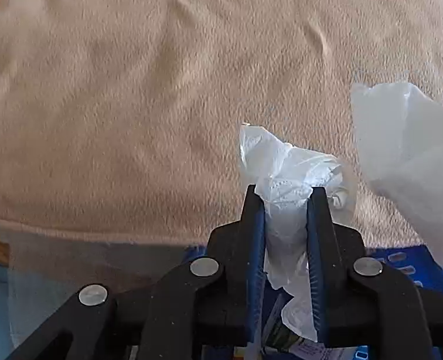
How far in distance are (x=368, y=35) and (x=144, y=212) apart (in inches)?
8.30

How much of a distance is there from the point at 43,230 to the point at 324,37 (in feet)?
0.756

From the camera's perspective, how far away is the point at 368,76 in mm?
240

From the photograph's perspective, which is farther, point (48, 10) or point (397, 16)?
point (397, 16)

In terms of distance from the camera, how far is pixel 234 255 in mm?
85

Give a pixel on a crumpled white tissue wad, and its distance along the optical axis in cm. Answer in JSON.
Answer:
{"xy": [288, 170], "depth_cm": 11.9}

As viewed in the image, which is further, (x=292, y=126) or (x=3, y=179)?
(x=292, y=126)

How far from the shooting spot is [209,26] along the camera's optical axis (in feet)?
0.748

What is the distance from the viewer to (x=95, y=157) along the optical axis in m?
0.199

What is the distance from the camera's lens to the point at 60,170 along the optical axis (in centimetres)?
19.4

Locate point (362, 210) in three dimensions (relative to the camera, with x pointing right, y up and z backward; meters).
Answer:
(0.086, -0.021, -0.213)

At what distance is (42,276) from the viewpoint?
0.449 meters

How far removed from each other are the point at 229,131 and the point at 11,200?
0.461ft

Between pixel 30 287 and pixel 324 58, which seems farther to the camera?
pixel 30 287

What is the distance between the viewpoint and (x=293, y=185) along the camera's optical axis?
115mm

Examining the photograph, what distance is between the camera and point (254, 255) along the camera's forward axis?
0.084 metres

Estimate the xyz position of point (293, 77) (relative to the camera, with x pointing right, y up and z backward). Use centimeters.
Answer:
(4.7, 6.8, -22.9)

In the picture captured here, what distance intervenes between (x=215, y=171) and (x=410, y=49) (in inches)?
7.59

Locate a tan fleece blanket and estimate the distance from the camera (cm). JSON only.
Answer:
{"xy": [178, 18], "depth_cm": 22.7}
